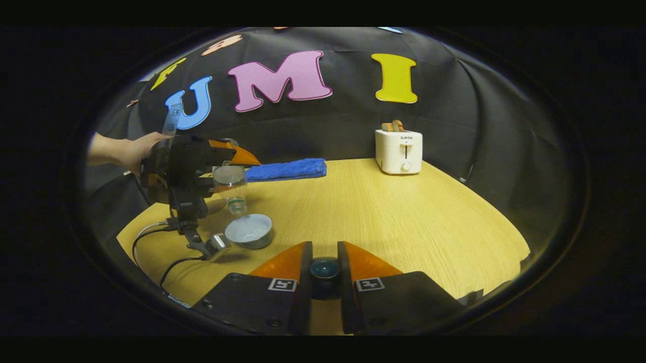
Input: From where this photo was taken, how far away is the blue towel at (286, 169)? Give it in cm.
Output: 52.3cm.
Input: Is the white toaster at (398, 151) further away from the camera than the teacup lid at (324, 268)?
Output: yes
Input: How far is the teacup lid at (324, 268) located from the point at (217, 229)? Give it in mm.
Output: It comes to 287mm.
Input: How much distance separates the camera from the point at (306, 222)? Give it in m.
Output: Close to 0.281m.
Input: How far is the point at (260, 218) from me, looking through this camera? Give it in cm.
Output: About 25.6cm from the camera.
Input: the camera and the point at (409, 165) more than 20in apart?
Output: no
